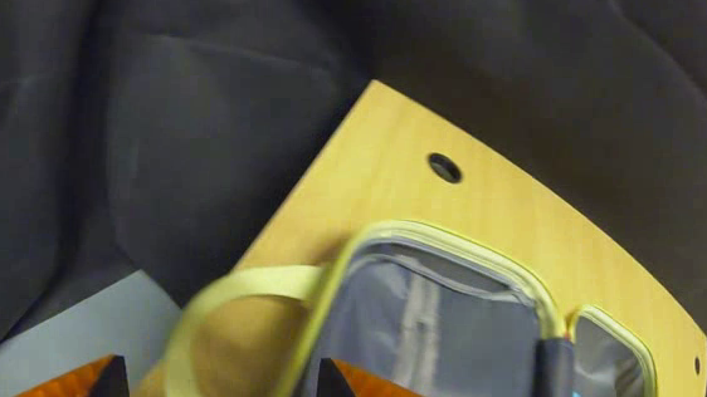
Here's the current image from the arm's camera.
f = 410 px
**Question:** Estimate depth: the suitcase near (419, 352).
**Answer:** 0.310 m

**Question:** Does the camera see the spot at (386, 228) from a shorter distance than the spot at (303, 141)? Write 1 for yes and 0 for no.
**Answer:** 1

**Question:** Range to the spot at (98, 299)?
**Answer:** 0.830 m

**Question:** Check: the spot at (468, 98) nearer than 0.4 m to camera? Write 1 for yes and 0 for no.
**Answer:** 0

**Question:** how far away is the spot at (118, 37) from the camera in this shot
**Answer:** 0.503 m

